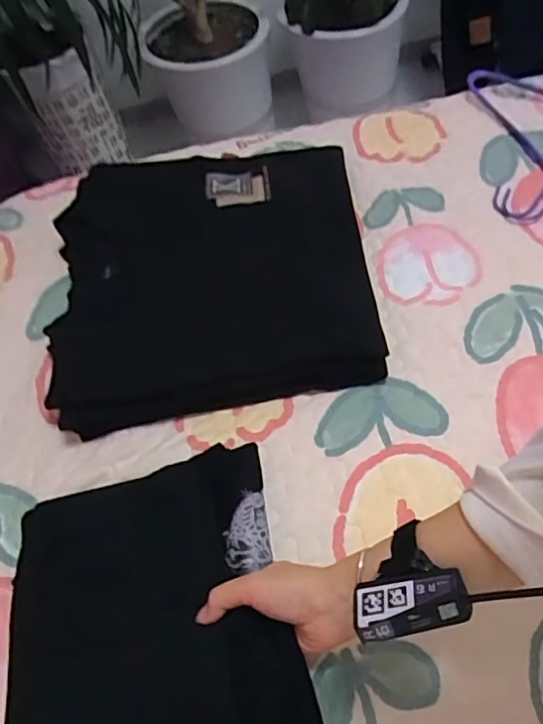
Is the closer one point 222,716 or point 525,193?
point 222,716

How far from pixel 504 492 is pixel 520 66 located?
67.46 inches

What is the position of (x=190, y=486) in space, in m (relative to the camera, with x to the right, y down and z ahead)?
(-0.069, 0.114, 0.515)

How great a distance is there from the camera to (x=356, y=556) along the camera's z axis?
0.398m

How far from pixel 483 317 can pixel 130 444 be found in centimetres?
39.1

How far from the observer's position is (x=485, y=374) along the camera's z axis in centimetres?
55.6

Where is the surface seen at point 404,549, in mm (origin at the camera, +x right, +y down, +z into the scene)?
(92, 129, 364)

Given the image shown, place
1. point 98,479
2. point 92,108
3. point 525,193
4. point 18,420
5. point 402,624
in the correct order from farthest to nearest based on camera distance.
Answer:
point 92,108
point 525,193
point 18,420
point 98,479
point 402,624

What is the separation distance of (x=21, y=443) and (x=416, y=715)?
45.2cm

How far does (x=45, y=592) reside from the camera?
0.445 metres

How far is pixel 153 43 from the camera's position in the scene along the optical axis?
1.462 m

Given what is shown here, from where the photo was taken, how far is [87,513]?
1.669ft

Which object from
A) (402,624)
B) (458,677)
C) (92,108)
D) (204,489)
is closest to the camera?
(402,624)

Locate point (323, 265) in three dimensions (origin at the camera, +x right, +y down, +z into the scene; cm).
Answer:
(5.8, -9.6, 59.7)

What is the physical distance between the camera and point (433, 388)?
55.9 cm

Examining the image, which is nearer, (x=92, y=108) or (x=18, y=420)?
(x=18, y=420)

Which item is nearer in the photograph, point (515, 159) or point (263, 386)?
point (263, 386)

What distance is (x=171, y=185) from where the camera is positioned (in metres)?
0.738

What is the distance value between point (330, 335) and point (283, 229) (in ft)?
0.513

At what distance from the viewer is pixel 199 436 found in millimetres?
573

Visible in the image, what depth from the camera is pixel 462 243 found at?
0.656 meters

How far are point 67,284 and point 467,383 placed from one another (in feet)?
1.523
